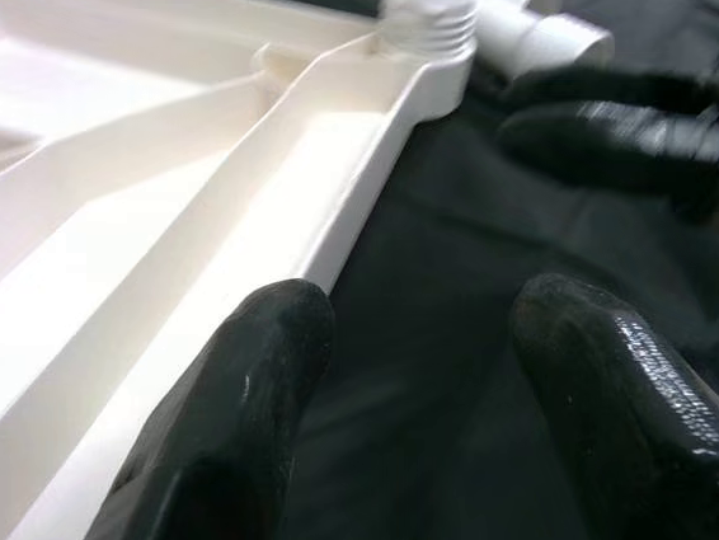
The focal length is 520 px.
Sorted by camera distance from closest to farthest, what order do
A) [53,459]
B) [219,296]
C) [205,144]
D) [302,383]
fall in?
[302,383]
[53,459]
[219,296]
[205,144]

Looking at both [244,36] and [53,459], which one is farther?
[244,36]

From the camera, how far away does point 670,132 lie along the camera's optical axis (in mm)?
164

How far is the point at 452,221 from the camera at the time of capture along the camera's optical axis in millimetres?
226

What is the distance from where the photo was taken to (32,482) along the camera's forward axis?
12.7 cm

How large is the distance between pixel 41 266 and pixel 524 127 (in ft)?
0.58

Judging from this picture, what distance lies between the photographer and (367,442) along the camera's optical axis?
0.488 feet

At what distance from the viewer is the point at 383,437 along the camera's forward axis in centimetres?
15.0

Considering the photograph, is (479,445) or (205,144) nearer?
(479,445)

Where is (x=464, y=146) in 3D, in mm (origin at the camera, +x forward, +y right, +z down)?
(266, 55, -64)

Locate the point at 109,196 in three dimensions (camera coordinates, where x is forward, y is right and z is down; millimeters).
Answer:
(210, -100, -30)

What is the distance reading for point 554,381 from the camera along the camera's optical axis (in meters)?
0.08

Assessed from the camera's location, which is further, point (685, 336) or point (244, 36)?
point (244, 36)

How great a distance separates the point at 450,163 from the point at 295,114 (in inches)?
3.11

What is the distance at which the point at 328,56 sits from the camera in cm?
24.9

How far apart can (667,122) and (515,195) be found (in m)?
0.08

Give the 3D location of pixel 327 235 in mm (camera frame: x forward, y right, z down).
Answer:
(170, -11, -11)

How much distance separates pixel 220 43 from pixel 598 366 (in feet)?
0.89

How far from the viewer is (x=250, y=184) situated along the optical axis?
21.3 cm

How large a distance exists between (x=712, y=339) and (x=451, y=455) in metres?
0.12

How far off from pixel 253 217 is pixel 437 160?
0.334ft

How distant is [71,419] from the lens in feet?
0.46

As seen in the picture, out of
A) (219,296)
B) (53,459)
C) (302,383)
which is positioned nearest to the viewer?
(302,383)
